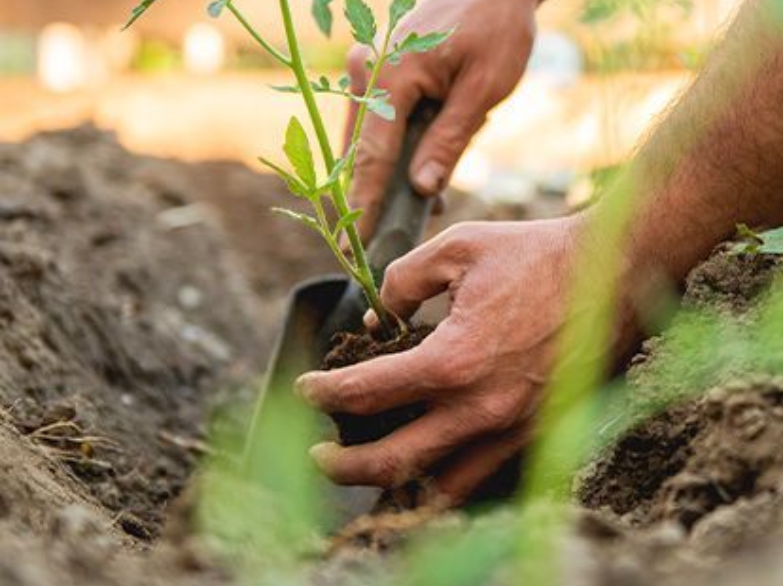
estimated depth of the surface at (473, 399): 99.3cm
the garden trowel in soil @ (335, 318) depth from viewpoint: 113.2cm
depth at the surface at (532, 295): 98.9cm
